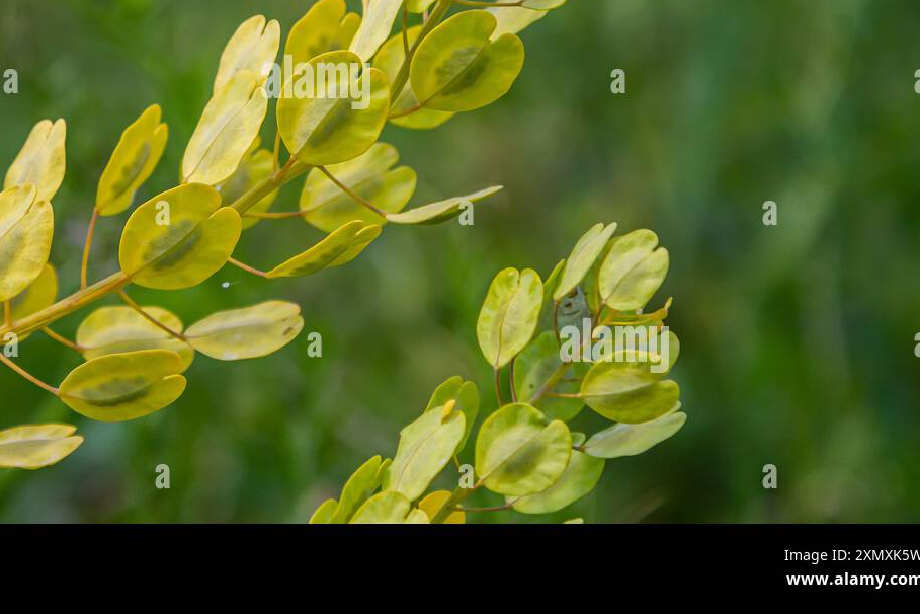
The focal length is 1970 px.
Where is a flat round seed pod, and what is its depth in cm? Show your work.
Position in the image: (123, 385)
Edge pixels: (60, 397), (182, 376)
Span in the image = sqrt((182 - 60)^2 + (397 - 376)^2) = 124 px
Physical span: about 1.2 cm
Distance = focal length * physical span / span in the image = 1970 * 1.2 / 124 = 19.1 cm
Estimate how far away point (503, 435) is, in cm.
20.3
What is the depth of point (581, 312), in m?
0.21
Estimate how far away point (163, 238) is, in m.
0.19
